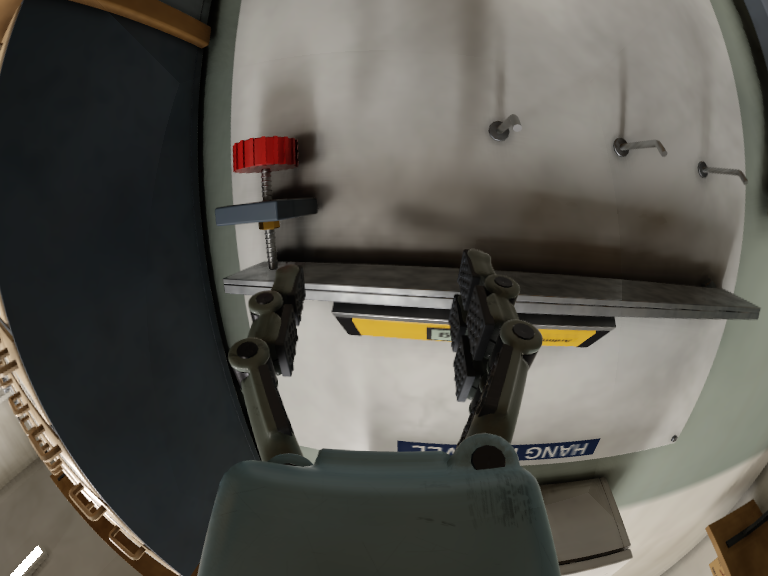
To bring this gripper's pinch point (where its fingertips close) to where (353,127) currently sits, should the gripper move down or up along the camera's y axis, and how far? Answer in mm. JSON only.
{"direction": "up", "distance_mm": 141}

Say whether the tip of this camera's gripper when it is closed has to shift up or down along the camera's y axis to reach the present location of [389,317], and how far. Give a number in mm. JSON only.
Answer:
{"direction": "down", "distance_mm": 20}

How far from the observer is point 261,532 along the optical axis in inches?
1.43

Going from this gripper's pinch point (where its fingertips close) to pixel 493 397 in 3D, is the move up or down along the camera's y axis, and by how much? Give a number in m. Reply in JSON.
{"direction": "down", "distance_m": 0.026}

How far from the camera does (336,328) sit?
297mm

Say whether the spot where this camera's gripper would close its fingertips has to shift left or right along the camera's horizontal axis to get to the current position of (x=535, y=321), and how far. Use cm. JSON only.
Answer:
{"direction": "right", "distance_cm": 10.9}

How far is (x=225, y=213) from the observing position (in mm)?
204

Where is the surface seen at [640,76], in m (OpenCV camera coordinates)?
(0.246, -0.203, 0.163)

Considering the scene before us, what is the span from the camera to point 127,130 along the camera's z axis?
0.174m

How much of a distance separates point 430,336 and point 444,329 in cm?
2.2

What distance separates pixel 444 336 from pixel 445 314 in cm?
3.2

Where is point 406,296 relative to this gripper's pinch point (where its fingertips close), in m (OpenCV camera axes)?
(0.016, 0.004, 0.050)

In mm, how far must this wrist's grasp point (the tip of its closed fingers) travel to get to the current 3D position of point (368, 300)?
57

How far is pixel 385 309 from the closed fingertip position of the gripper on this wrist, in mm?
72

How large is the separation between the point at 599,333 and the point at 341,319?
20.5cm

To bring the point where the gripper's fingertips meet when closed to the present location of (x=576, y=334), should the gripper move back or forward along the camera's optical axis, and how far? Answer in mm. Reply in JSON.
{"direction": "forward", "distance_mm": 55}

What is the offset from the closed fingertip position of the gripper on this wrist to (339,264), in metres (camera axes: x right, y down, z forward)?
(-0.037, -0.022, 0.116)

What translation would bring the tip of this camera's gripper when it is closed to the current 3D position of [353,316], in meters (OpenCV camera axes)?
(-0.021, 0.020, 0.076)

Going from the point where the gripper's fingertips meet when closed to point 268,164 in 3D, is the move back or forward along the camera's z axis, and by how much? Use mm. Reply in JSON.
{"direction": "forward", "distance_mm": 57}

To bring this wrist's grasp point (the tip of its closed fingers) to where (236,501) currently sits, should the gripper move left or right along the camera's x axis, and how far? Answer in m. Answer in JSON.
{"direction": "left", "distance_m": 0.025}
